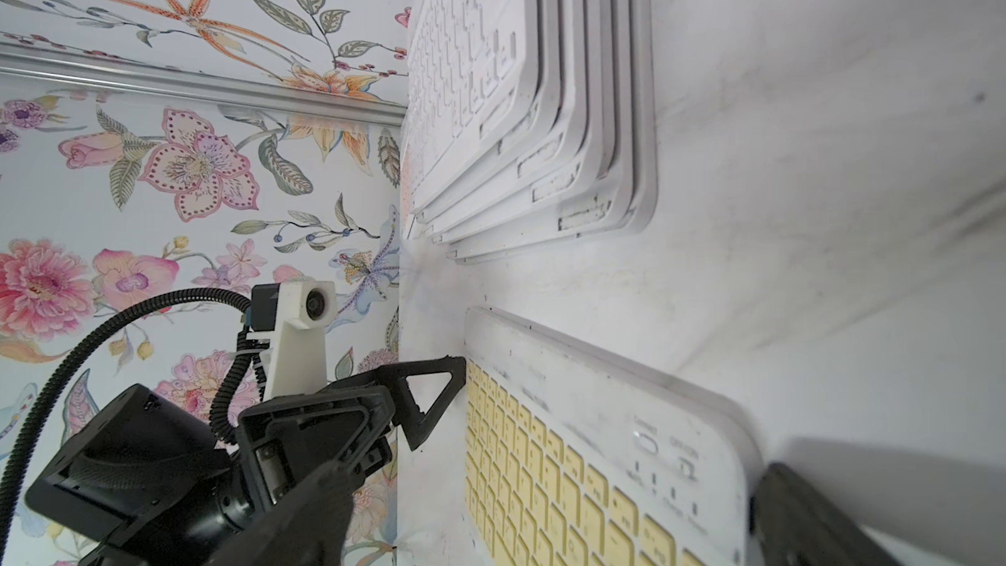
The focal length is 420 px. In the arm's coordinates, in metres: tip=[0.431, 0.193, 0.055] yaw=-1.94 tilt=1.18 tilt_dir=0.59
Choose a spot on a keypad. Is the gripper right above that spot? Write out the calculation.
Keypad: at (589, 502)
Going straight down, the gripper lands at: (681, 463)
Gap right in the picture ≈ -0.046 m
Gap up in the picture ≈ -0.028 m
Picture right, in the arm's axes = (cos(yaw), sin(yaw)) = (cos(-1.94), sin(-1.94)) = (-0.361, -0.933)
Picture up, in the arm's axes = (-sin(yaw), cos(yaw)) = (0.933, -0.361)
Move = gap right * picture right + gap up * picture up = -0.046 * (-0.361, -0.933) + (-0.028) * (0.933, -0.361) = (-0.010, 0.053) m
Goal = tip + move = (0.431, 0.193) + (-0.010, 0.053) = (0.421, 0.246) m
Distance to move = sqrt((-0.010)^2 + 0.053^2) = 0.054 m
Lined up (within 0.02 m)? 0.054 >= 0.02, so no
